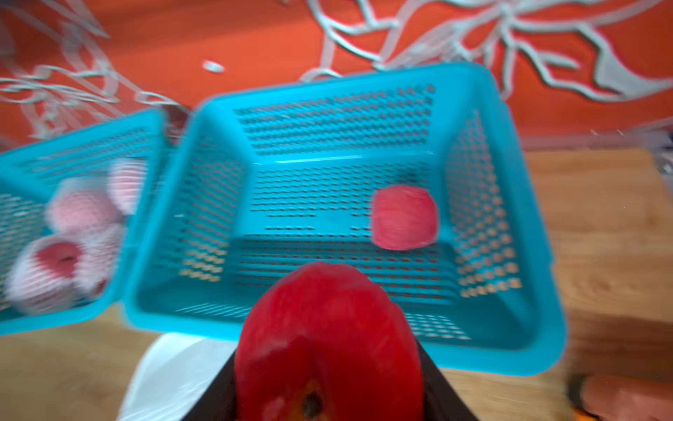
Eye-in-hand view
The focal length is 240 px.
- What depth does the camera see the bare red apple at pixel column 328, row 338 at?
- Depth: 2.4 in.
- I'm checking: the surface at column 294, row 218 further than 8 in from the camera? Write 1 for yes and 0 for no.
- 1
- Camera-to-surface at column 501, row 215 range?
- The surface at column 501, row 215 sits about 7.6 in away.
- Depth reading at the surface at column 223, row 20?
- Looks like 10.1 in.
